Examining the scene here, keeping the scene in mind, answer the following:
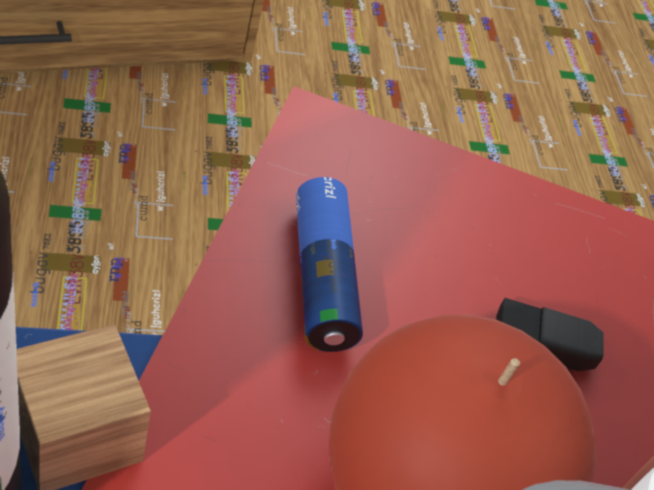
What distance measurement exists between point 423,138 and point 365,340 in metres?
0.12

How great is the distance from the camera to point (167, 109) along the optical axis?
1353 millimetres

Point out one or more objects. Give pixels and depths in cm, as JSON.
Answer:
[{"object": "battery", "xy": [328, 266], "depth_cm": 35.8}, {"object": "block", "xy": [80, 407], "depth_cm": 28.6}]

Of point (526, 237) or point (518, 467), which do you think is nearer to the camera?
point (518, 467)

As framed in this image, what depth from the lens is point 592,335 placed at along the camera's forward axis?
0.38m

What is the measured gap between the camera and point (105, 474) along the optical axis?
31.0 centimetres

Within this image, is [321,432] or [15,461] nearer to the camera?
[15,461]

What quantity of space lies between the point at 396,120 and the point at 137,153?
0.39m

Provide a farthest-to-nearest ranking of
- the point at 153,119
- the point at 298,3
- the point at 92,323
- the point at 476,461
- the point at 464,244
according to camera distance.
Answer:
the point at 298,3, the point at 153,119, the point at 92,323, the point at 464,244, the point at 476,461

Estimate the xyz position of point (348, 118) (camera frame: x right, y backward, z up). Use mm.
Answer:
(10, -445, 58)

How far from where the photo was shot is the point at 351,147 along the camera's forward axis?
0.43 m

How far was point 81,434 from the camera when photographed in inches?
11.15

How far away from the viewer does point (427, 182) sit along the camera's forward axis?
1.408 feet

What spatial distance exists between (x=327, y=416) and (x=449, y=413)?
0.273ft

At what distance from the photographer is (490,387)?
0.27 m

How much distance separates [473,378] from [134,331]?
879mm

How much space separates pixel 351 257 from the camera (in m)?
0.37

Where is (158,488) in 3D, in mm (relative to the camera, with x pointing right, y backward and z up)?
(-54, -311, -78)
